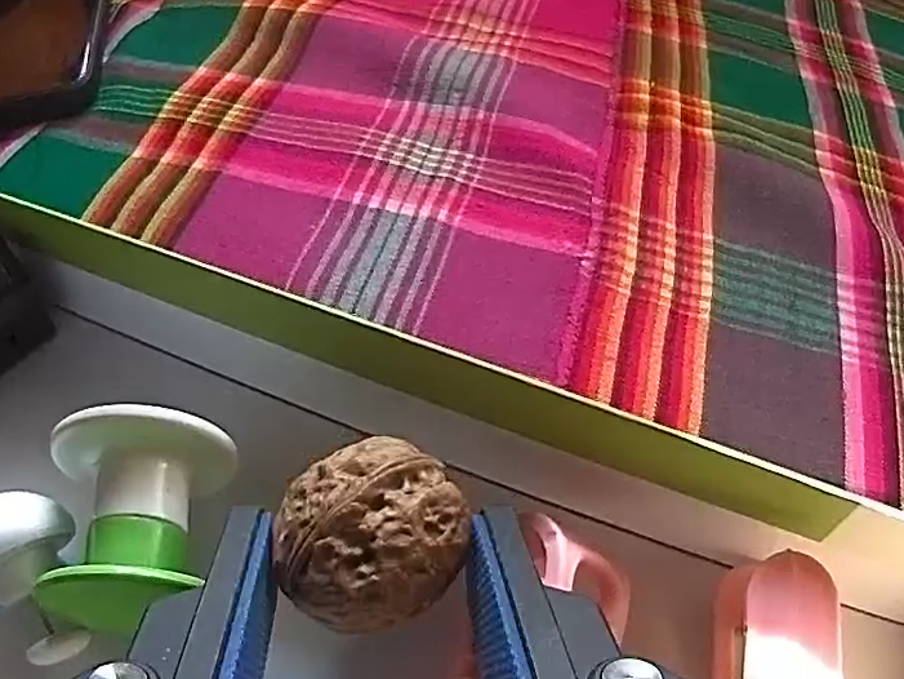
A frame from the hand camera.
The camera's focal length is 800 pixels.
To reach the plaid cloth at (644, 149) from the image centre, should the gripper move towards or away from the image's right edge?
towards
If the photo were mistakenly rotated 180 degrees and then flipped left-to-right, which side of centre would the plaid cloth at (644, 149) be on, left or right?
right
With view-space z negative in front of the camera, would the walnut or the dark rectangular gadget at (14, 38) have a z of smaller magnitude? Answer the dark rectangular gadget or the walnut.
the walnut
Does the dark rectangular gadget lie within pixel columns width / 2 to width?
no
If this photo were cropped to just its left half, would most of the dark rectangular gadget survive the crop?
yes
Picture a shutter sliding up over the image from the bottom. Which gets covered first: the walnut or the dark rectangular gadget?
the walnut
